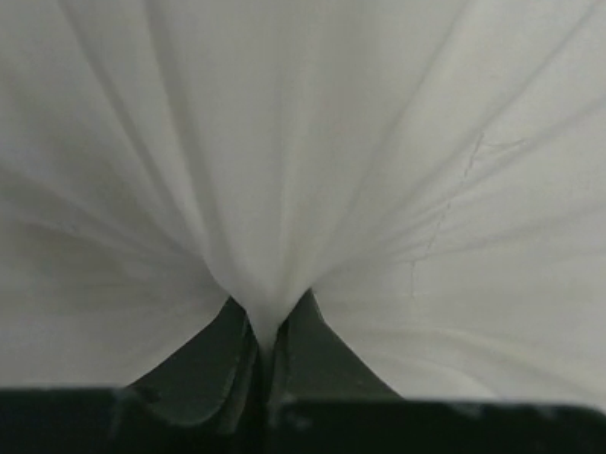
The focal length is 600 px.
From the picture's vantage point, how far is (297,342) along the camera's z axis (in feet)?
0.32

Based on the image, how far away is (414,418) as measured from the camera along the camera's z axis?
0.03m

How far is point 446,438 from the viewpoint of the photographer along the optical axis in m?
0.03

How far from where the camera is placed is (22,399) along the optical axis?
3.4cm

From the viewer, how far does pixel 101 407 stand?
0.03 meters

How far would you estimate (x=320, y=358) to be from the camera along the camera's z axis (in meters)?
0.09

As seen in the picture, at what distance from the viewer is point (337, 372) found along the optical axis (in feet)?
0.28

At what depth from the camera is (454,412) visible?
3.4 cm

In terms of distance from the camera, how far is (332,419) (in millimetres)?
33
